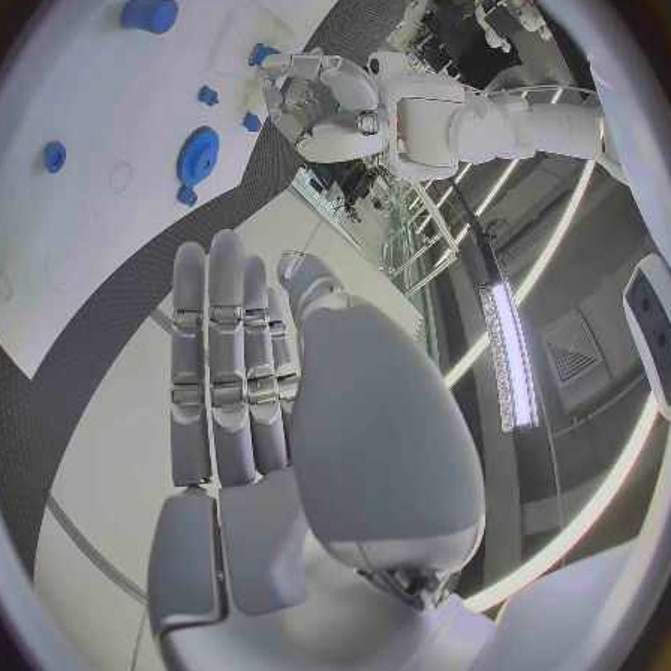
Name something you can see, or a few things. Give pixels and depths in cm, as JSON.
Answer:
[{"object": "gear", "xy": [198, 152], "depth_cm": 16.2}]

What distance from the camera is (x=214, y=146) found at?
0.179 meters

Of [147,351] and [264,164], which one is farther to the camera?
[147,351]

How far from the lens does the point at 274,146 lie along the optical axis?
0.362 m

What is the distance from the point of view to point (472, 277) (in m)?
2.457

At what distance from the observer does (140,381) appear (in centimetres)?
54.7

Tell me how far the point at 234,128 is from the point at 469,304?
2.945 m

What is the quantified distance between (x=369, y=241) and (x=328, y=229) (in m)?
1.664

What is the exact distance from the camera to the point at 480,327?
7.096ft

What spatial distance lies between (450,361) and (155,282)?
270.8 cm

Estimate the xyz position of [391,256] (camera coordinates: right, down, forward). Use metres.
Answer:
(0.810, -0.901, 2.790)

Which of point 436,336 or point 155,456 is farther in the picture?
point 436,336

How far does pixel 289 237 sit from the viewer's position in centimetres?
115.9

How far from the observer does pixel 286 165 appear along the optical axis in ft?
1.709

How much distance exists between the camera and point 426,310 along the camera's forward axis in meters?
2.775

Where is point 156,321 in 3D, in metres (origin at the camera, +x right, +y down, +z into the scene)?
(-0.683, -0.049, 0.592)

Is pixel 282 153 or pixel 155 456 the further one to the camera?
pixel 155 456

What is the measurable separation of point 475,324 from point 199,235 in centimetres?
280.1
